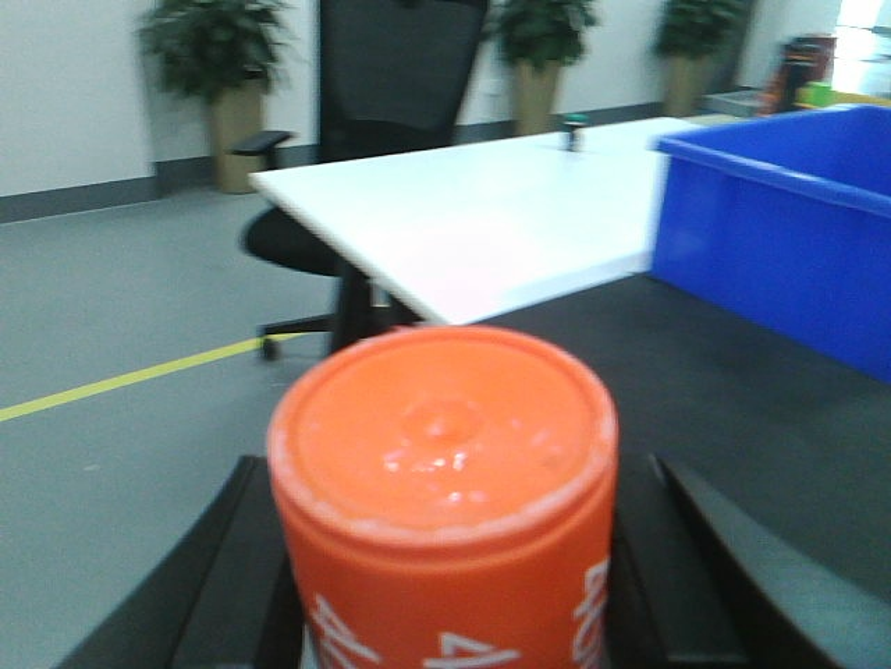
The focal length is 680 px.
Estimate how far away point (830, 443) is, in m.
0.584
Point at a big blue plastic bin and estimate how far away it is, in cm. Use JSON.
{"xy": [780, 225], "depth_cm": 70.7}
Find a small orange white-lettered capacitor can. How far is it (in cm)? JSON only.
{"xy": [443, 446], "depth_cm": 8.7}
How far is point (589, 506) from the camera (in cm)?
8.0
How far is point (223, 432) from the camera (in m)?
1.970
